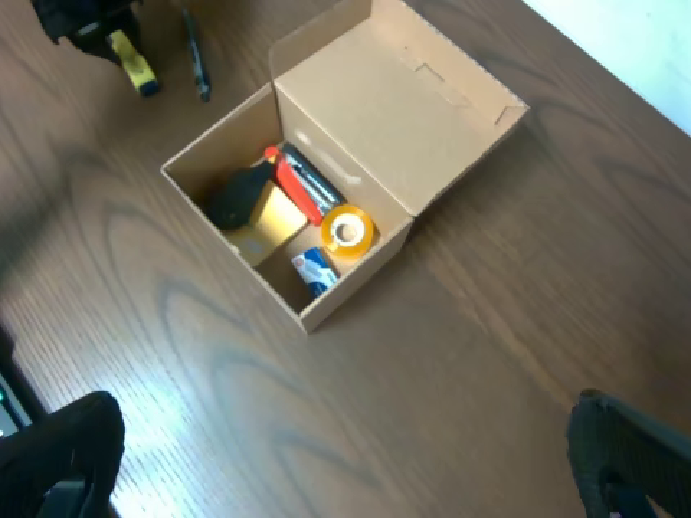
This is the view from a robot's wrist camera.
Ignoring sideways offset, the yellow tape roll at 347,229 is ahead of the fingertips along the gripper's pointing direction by 0.40 m.
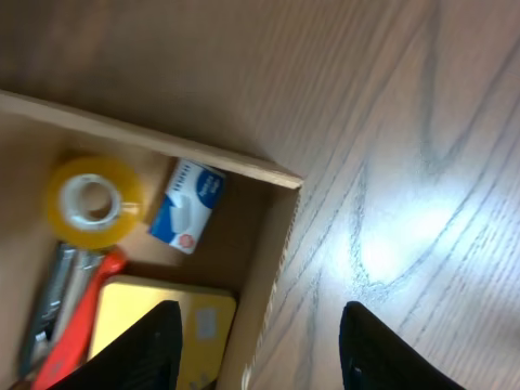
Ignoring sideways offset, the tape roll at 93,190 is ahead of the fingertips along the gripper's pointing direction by 0.12 m.
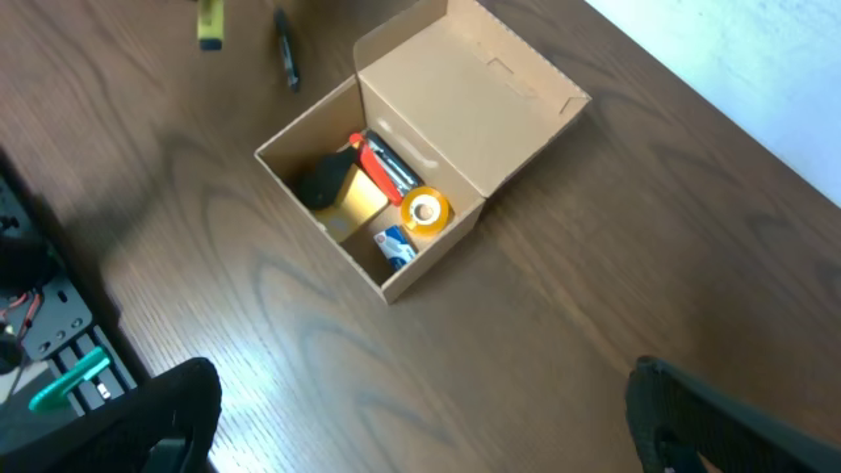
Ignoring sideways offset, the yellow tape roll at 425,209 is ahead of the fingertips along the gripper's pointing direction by 0.40 m.
